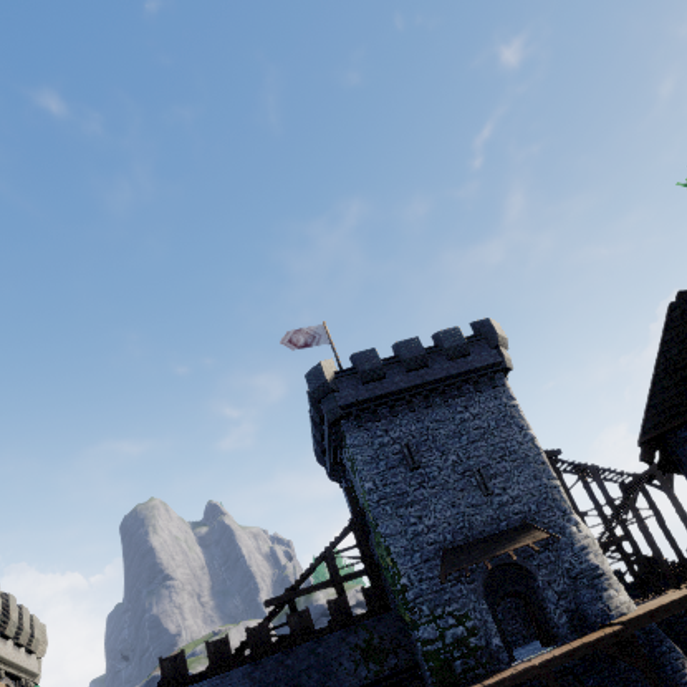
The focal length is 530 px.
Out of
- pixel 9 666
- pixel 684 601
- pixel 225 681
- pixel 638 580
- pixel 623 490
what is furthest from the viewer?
pixel 623 490

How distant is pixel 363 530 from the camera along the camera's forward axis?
28.2m

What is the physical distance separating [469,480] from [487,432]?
300 centimetres

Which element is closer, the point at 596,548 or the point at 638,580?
the point at 596,548

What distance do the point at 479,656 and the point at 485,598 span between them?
279cm

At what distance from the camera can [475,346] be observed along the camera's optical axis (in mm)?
30172

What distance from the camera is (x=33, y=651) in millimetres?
27526

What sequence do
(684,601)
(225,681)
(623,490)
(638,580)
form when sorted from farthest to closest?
(623,490) → (638,580) → (225,681) → (684,601)

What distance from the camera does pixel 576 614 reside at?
73.4 feet

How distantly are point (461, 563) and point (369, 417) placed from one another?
887 cm

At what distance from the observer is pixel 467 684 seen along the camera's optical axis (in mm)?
20777

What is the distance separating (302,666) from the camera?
74.7 ft

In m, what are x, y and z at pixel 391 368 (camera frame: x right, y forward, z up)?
(2.82, 29.31, -1.61)

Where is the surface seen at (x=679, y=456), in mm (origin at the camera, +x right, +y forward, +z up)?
(7754, 11319, -2623)

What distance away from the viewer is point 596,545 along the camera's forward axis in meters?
24.4

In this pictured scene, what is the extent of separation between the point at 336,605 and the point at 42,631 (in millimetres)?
17986

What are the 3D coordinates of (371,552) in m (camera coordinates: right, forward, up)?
(1.64, 27.53, -11.53)

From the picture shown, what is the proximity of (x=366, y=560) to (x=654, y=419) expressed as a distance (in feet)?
68.8

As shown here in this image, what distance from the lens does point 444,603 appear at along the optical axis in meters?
22.8

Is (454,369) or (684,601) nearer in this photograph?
(684,601)

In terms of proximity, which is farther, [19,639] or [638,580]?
[638,580]

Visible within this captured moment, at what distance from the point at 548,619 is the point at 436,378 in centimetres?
1343

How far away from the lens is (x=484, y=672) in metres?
21.1
